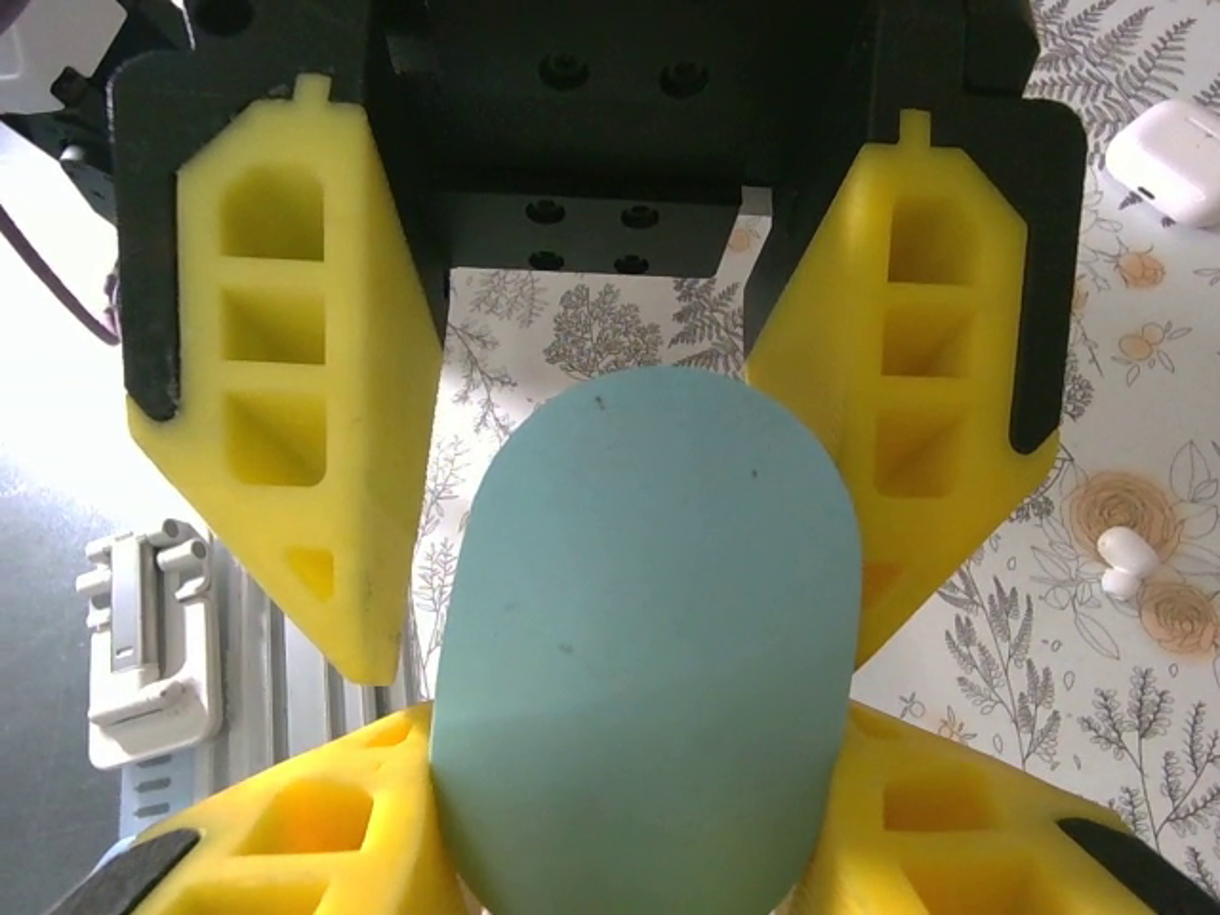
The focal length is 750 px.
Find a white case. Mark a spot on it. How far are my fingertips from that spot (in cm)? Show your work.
Where the fingertips would meet: pixel (624, 740), depth ~ 9.3 cm
White case: pixel (1167, 161), depth ~ 32.2 cm
Forward = object depth - fingertip depth = 32.2 - 9.3 = 22.9 cm
Right of the fingertips ~ 24.0 cm
Down from the fingertips ~ -16.5 cm
Total distance = sqrt(forward**2 + right**2 + down**2) = sqrt(22.9**2 + 24.0**2 + (-16.5)**2) = 37.0 cm
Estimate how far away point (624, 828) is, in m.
0.067
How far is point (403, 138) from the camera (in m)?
0.094
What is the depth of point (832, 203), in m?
0.090
